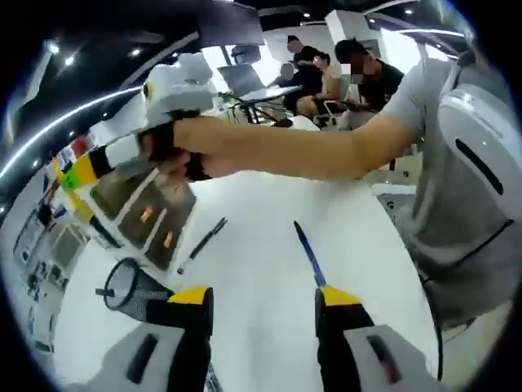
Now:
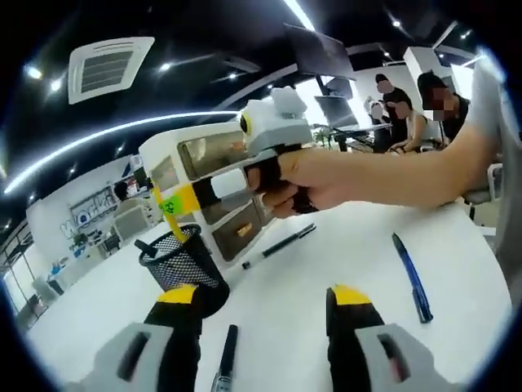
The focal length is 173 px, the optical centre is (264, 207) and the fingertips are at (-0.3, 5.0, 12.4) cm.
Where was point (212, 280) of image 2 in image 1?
[161, 292]
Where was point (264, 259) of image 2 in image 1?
[192, 261]
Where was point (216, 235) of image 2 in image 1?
[147, 253]
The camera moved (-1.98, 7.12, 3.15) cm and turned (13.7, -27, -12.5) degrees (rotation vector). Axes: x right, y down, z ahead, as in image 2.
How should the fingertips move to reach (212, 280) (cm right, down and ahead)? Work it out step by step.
Same point in image 1: (161, 292)
Lens distortion: too large to triangulate
Depth: about 18.8 cm
Right of the camera: about -6.2 cm
Down from the camera: about 8.8 cm
From the fingertips = (right, down, depth) - fingertips = (-6.2, 8.8, 18.8) - (-0.3, 5.0, 12.4) = (-5.9, 3.8, 6.4) cm
Is that point where the fingertips would close? no
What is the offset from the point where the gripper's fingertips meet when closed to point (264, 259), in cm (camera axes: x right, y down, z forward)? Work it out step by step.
Same point in image 1: (192, 261)
Lens distortion: small
With the camera's turn undone = (192, 261) rotated by (-13.7, 27, 12.5) degrees = (260, 295)
Shift in y = 295 - 259 = 36 px
Pixels from centre = 295 - 207 = 88 px
Depth = (focal length * move down - pixels from centre * move ahead) / shift = (173 * 7.12 - 88 * 3.15) / 36 = (1231.76 - 277.2) / 36 = 954.56 / 36 = 26.5 cm
Right of the camera: about 0.0 cm
Down from the camera: about 8.2 cm
From the fingertips = (right, down, depth) - fingertips = (0.0, 8.2, 26.5) - (-0.3, 5.0, 12.4) = (0.3, 3.2, 14.1) cm
Is that point where the fingertips would close? no
